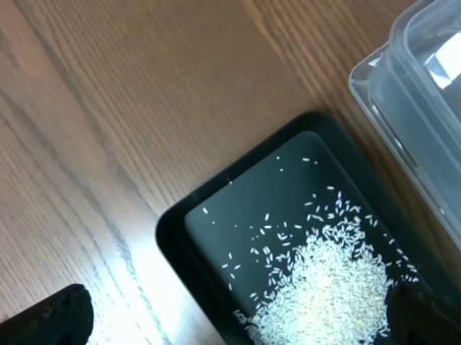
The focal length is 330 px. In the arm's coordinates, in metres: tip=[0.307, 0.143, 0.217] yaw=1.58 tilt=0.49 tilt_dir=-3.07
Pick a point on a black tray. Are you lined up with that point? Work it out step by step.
Black tray: pixel (267, 184)
Going straight down, the gripper lands at: (243, 224)
Error right in the image ≈ 0.022 m
Error up in the image ≈ 0.039 m
Image right, in the arm's axes = (cos(yaw), sin(yaw)) = (cos(1.58), sin(1.58)) = (-0.009, 1.000)
Image up, in the arm's axes = (-sin(yaw), cos(yaw)) = (-1.000, -0.009)
Move = error right · image right + error up · image up = 0.022 · (-0.009, 1.000) + 0.039 · (-1.000, -0.009) = (-0.039, 0.022) m
New position = tip + move = (0.307, 0.143) + (-0.039, 0.022) = (0.268, 0.165) m
Length of the move = √((-0.039)² + 0.022²) = 0.045 m
Lined up (within 0.02 m)? 0.045 ≥ 0.02, so no
